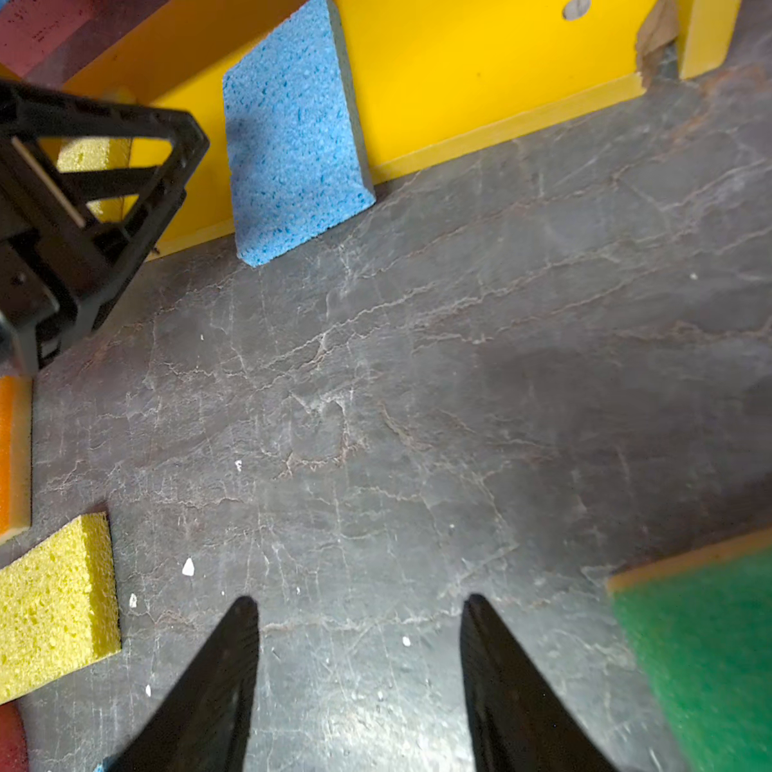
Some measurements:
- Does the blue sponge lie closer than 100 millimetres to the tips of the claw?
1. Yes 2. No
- 2
